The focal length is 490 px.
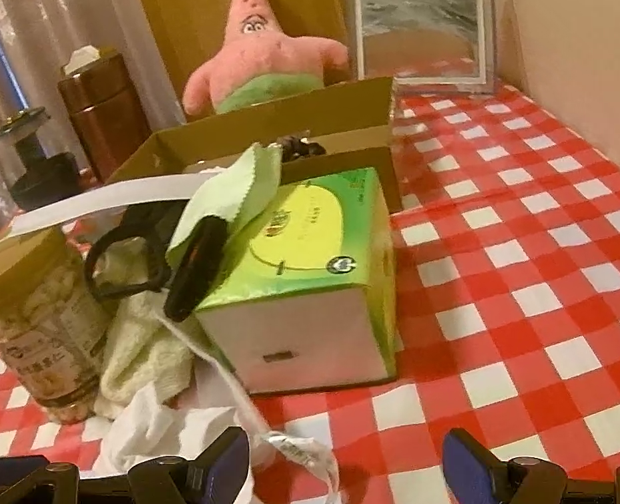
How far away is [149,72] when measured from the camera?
1595mm

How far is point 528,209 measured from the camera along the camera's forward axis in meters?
0.389

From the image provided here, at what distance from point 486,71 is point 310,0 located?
0.319 meters

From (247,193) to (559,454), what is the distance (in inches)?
9.26

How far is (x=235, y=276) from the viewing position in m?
0.274

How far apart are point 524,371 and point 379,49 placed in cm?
54.0

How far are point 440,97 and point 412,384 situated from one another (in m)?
0.483

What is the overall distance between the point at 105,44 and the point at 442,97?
4.405 feet

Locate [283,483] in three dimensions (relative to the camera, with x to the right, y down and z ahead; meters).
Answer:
(-0.016, 0.125, 0.250)

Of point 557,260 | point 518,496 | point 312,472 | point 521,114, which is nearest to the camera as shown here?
point 518,496

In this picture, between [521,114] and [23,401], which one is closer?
[23,401]

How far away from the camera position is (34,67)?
60.02 inches

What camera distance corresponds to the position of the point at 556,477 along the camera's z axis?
0.078m

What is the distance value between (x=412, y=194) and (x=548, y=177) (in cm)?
13.1

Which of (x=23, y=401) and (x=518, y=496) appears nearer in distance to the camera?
(x=518, y=496)

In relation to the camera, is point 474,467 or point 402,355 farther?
point 402,355

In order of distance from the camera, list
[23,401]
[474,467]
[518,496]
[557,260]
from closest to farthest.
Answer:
[518,496], [474,467], [557,260], [23,401]

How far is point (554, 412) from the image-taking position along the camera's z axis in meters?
0.234

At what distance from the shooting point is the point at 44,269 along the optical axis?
0.998 ft

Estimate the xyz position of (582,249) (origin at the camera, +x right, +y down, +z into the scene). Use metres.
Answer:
(0.201, -0.007, 0.331)

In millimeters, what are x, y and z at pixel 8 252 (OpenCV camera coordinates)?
(-216, -7, 311)

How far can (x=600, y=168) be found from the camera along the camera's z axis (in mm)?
410

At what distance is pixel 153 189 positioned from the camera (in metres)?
0.351
